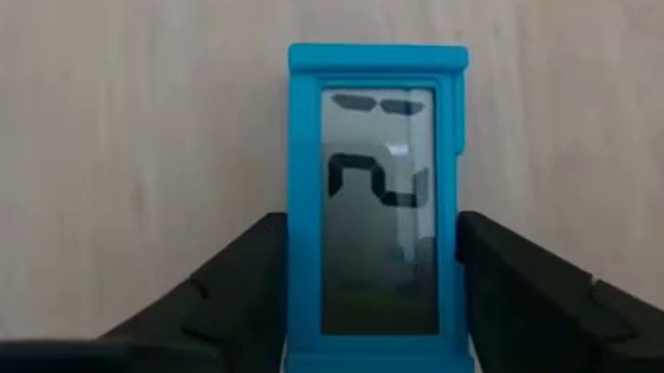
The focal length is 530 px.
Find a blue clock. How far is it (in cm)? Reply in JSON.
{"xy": [376, 134], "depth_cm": 10.1}
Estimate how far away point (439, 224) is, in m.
0.099
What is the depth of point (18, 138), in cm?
11.4
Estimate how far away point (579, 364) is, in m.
0.062
